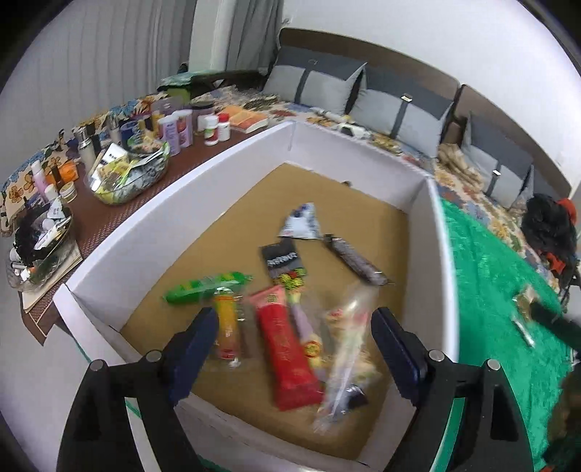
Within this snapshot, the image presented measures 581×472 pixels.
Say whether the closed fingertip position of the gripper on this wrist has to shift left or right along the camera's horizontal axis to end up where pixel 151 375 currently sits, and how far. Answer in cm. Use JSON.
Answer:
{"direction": "left", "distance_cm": 4.7}

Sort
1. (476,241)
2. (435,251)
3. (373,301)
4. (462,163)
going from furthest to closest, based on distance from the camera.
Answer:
(462,163) → (476,241) → (373,301) → (435,251)

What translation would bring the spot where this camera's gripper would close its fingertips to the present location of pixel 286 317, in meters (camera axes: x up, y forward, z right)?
(-0.032, 0.085, -0.006)

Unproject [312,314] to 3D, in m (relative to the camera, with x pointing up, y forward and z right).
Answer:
(-0.072, 0.243, 0.021)

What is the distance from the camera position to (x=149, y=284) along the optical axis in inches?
8.96

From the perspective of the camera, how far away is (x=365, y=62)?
97.5 cm

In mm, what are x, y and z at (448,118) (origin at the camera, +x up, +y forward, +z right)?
(815, 966, 962)

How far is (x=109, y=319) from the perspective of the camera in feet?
0.566

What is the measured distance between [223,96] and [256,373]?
138.3 cm

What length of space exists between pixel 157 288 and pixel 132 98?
107.16 inches

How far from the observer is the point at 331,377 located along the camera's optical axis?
0.636 ft

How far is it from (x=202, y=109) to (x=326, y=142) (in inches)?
20.28

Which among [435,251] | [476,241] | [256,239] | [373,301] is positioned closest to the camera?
[435,251]

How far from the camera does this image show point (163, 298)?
229 millimetres

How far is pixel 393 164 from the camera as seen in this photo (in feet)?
1.268

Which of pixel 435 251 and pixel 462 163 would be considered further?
pixel 462 163

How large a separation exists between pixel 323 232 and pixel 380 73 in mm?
1283

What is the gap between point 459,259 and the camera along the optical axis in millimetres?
372

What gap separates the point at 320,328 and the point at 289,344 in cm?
5.0

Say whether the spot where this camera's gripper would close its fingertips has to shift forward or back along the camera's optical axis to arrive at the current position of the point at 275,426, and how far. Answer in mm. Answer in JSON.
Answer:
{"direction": "forward", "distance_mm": 35}

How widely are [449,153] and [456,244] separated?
930 millimetres

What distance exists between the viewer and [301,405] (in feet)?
0.568

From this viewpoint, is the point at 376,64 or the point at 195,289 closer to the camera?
the point at 195,289

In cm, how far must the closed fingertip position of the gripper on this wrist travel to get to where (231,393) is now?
13.3

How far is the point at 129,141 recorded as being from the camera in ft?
1.682

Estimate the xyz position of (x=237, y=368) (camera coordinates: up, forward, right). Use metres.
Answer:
(-0.119, 0.199, -0.056)

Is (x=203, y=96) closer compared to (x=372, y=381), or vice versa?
(x=372, y=381)
